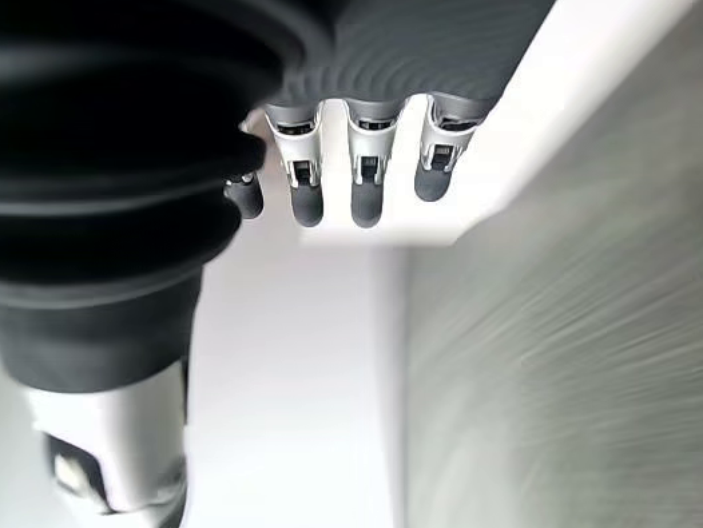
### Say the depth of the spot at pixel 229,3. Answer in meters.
0.052 meters.

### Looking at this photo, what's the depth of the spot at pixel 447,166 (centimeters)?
16.9 centimeters.

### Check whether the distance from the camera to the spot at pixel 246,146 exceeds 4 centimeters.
Yes.

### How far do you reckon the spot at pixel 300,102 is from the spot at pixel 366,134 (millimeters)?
60 millimeters.

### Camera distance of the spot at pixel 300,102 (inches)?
3.6 inches.

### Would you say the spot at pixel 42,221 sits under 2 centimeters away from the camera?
No.

